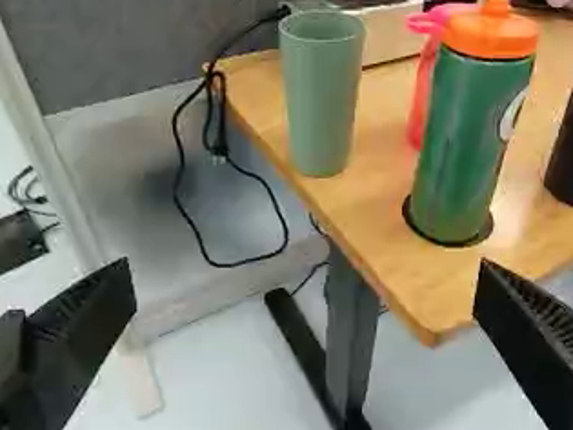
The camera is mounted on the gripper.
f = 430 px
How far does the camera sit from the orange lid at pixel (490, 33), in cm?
Its depth is about 28.7 centimeters.
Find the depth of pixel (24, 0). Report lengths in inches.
23.6 inches or so.
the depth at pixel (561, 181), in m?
0.438 meters.
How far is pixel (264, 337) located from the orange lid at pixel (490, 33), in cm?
Estimated: 91.1 centimeters.
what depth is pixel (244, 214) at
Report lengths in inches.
38.8 inches from the camera.
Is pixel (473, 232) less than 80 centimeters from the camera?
yep
